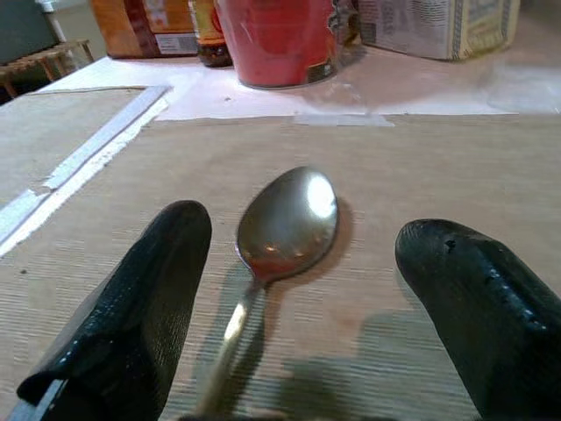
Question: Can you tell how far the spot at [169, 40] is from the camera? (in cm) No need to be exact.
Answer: Roughly 46 cm.

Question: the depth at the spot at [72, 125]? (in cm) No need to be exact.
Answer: Around 31 cm.

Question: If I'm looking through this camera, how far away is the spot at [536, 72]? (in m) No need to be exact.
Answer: 0.28 m or so.

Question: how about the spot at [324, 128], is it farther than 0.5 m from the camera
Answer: No

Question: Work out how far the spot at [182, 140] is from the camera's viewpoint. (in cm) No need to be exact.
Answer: Looks like 26 cm.

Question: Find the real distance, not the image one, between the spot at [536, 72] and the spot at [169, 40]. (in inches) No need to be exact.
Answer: About 16 in apart.

